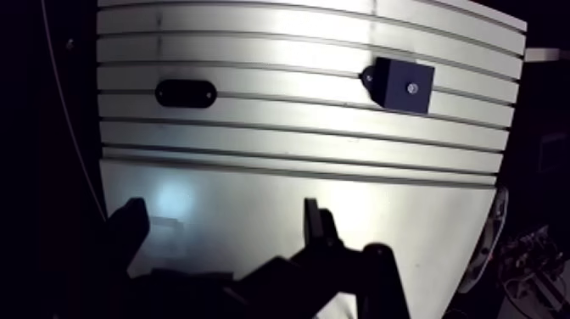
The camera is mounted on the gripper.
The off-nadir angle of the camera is 19°.
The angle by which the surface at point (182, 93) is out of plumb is 66°.
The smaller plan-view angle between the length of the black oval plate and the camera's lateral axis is 4°.
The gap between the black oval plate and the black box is 24 centimeters.
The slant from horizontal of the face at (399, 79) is 1°.
